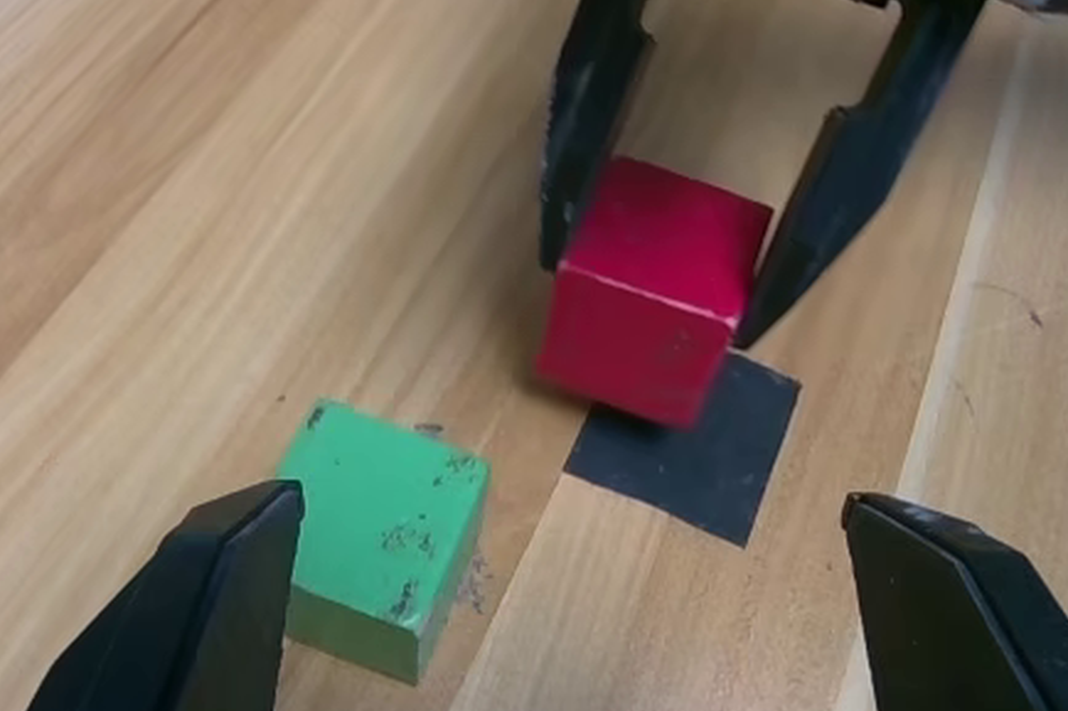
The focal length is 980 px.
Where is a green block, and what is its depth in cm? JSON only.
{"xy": [380, 537], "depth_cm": 18.5}
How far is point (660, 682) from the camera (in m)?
0.215
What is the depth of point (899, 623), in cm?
10.8
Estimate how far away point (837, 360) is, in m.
0.259
